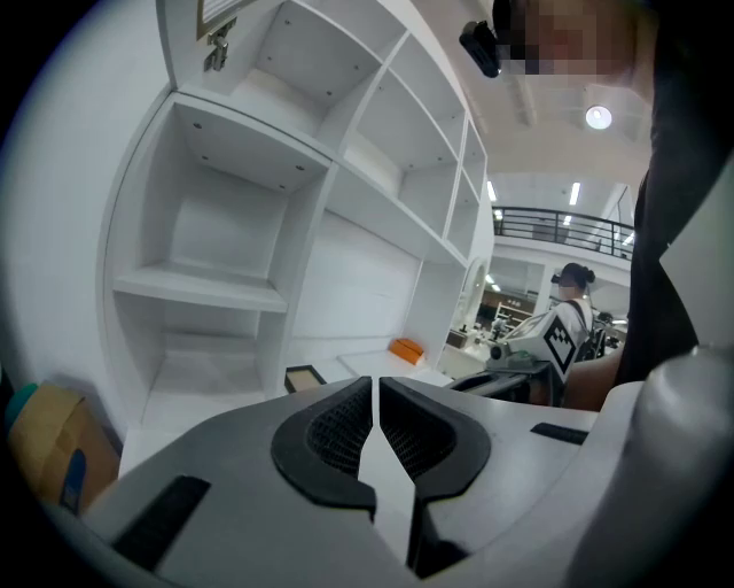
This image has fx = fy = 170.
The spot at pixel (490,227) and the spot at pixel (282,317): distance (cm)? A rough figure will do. ~230 cm
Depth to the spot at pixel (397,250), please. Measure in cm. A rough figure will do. ~75 cm
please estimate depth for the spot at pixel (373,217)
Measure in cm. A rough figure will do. ~47 cm
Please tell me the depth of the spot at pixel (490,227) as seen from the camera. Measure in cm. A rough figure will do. ~175 cm
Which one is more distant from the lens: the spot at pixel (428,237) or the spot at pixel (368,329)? The spot at pixel (368,329)
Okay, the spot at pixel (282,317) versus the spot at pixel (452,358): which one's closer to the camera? The spot at pixel (282,317)
